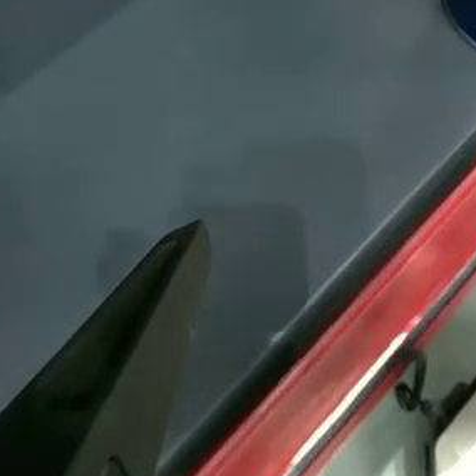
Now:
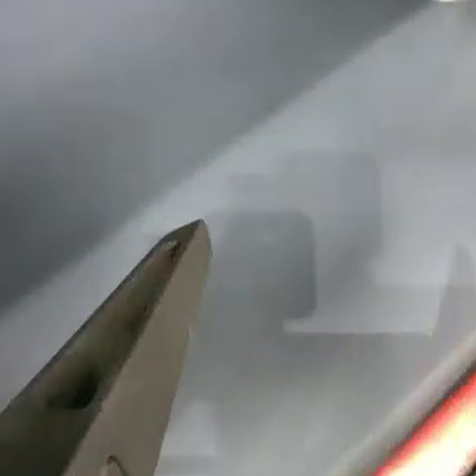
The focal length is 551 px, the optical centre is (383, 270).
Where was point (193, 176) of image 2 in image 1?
[66, 50]
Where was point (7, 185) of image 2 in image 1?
out of view
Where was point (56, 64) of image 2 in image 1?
out of view
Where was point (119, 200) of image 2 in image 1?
out of view
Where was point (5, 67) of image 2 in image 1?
out of view
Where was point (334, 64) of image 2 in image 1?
out of view
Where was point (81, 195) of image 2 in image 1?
out of view
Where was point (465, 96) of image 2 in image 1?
out of view
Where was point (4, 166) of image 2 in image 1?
out of view
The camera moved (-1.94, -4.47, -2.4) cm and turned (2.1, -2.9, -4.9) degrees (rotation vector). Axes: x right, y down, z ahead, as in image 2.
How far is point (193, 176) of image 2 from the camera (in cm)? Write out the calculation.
In image 1: (66, 50)
Lens distortion: small
Without the rotation = (66, 50) rotated by (-2.1, 2.9, 4.9) degrees = (124, 55)
Parallax in y = 55 - 176 = -121 px
Pixels from centre = 55 - 270 = -215 px
Depth = (focal length · move down - pixels from centre · move ahead) / parallax = (551 · (-4.47) - (-215) · (-2.4)) / (-121) = (-2462.97 - 516) / (-121) = -2978.97 / (-121) = 24.6 cm
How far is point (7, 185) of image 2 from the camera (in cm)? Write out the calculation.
In image 1: out of view, so can't triangulate
Estimated depth ≈ 23.4 cm
